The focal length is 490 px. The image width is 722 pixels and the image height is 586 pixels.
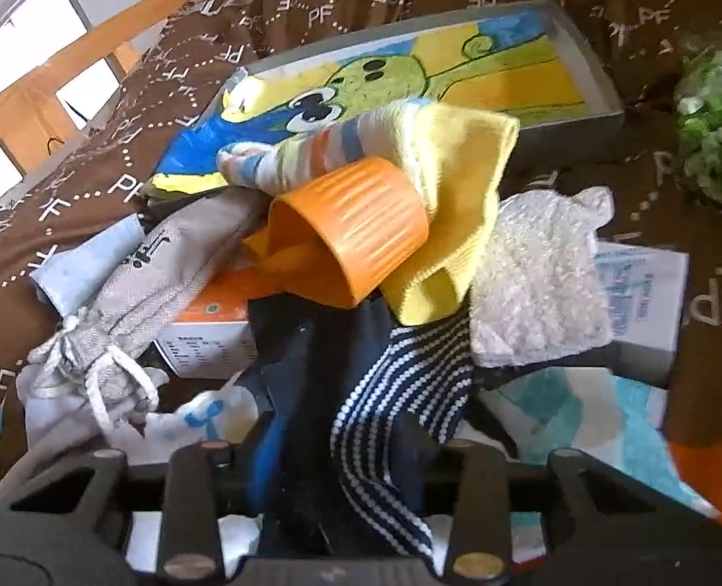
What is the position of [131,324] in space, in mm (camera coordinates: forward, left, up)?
(218, 110, -15)

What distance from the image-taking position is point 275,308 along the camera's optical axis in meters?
0.215

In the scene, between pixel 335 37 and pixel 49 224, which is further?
pixel 335 37

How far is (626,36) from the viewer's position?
1.064 feet

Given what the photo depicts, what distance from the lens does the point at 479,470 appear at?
0.082 meters

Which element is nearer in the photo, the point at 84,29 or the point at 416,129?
the point at 416,129

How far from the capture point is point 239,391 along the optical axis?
18.8 cm

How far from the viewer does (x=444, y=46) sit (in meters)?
0.439

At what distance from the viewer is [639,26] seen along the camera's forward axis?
0.336m

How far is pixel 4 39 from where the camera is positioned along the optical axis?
134.7cm

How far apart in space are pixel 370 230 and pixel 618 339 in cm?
10.2

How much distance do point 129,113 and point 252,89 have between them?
0.139 meters

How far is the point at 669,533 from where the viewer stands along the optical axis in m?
0.056

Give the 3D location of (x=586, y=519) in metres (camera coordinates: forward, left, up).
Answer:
(0.063, -0.034, -0.034)

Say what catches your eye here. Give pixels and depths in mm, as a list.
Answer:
- small white box (641, 300): 173 mm
- cartoon painting (461, 63): 416 mm
- white fluffy cloth (541, 268): 183 mm
- yellow cloth (454, 174): 170 mm
- orange-white box (215, 334): 225 mm
- orange ribbed cup (355, 235): 159 mm

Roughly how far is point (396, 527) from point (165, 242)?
17.9cm

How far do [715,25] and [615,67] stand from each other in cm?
12.0

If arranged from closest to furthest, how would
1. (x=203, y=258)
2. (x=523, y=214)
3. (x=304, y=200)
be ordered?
(x=304, y=200), (x=523, y=214), (x=203, y=258)
